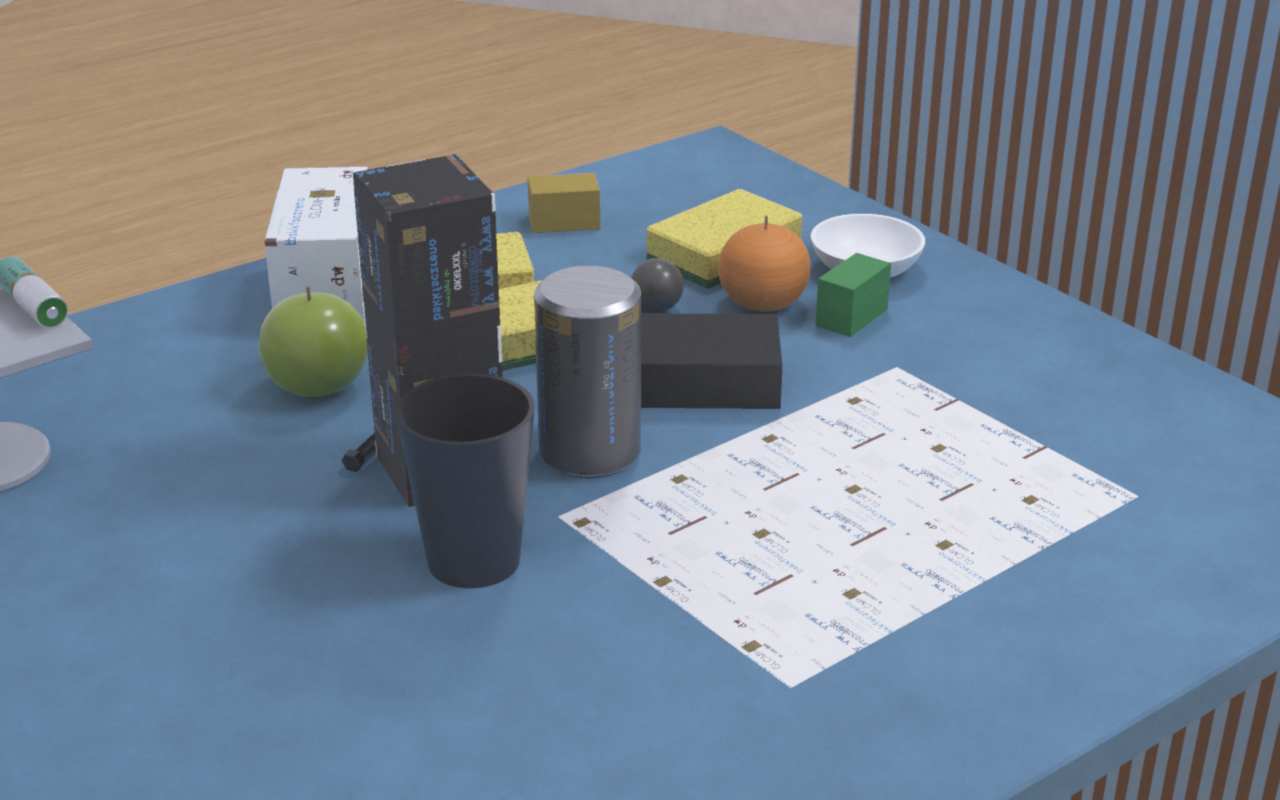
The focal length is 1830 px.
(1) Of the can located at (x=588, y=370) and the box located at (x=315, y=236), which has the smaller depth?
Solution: can
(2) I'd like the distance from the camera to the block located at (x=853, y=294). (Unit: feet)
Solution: 4.3
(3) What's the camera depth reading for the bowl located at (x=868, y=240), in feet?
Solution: 4.7
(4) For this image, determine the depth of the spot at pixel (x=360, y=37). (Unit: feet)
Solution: 14.0
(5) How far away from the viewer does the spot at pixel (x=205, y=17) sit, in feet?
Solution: 14.4
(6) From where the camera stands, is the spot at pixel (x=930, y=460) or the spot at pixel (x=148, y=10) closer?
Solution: spot at pixel (x=930, y=460)
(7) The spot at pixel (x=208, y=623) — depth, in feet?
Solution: 3.4
